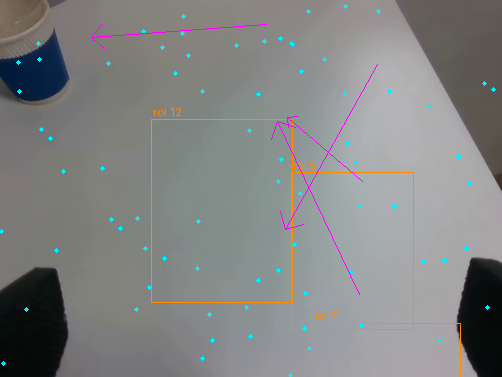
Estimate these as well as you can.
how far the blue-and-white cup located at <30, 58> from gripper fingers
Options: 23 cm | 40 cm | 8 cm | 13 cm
40 cm
